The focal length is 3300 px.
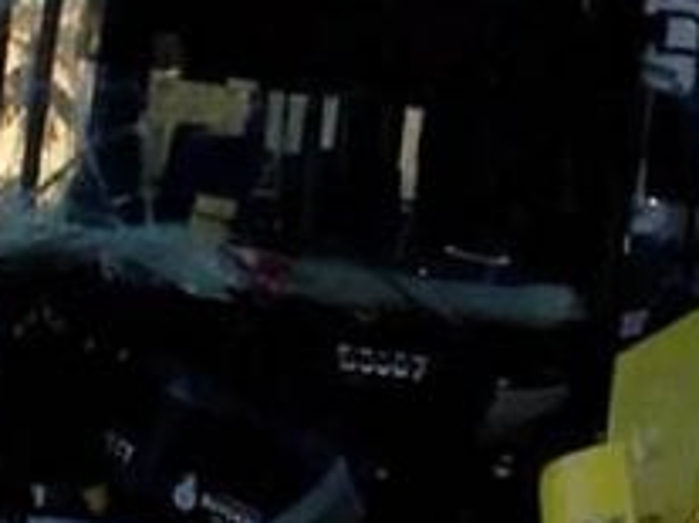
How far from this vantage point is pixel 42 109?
11914 millimetres

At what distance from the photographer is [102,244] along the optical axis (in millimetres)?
11871

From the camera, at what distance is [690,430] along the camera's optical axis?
528 inches

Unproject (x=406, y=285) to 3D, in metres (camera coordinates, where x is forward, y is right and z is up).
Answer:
(11.64, 0.20, -0.08)

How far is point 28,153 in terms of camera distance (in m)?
12.0

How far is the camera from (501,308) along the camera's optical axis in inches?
459

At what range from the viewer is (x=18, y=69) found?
11.9m

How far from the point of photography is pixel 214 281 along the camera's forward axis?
38.6ft

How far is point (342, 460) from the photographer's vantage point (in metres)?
11.6

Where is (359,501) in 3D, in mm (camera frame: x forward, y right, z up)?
(11440, 36, -829)

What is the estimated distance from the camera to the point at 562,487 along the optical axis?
11741mm
